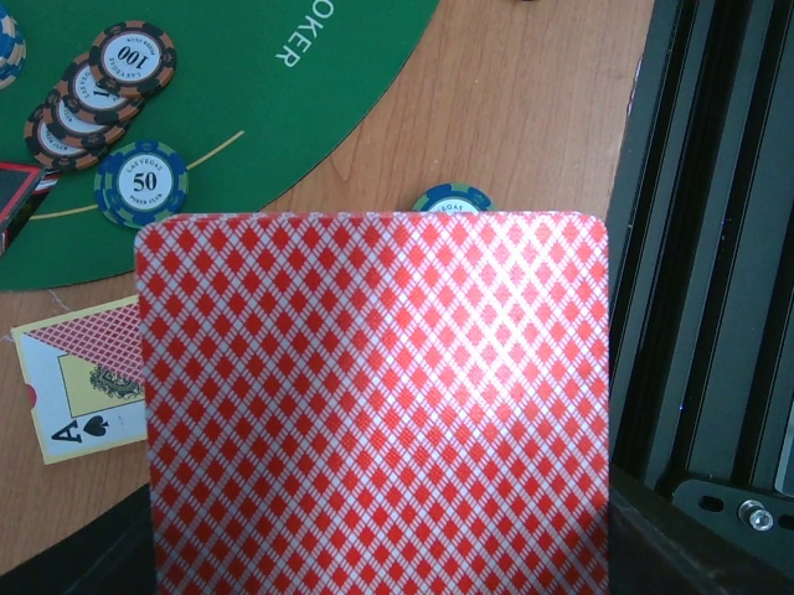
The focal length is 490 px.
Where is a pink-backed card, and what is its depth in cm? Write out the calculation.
Pixel: (376, 384)
Edges: (148, 403), (607, 403)
Apparent size = 607 - 148 = 459 px
True size ≈ 6.1 cm
Distance from the camera = focal length * true size / apparent size = 490 * 6.1 / 459 = 6.5 cm
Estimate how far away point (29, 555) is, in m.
0.239
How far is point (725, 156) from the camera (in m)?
0.228
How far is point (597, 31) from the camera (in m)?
0.228
